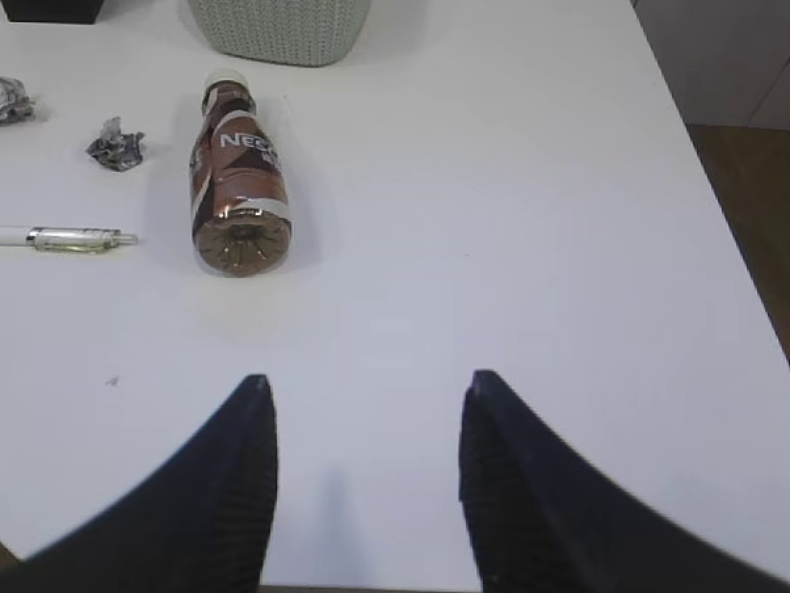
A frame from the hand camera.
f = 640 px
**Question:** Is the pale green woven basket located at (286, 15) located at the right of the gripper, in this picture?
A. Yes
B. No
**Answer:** B.

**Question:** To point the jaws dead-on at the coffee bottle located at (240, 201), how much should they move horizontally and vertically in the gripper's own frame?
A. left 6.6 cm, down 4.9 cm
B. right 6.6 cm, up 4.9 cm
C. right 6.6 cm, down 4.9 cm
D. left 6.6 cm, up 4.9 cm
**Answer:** A.

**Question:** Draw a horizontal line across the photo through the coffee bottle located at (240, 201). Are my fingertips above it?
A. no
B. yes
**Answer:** A.

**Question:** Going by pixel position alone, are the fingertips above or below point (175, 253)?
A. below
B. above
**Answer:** A.

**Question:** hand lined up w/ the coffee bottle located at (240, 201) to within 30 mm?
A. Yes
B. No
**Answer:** B.

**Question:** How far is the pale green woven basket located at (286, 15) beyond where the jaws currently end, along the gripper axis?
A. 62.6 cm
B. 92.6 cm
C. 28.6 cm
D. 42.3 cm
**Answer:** D.

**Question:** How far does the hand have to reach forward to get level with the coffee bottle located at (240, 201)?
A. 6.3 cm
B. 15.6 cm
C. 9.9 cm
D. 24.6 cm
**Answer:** D.

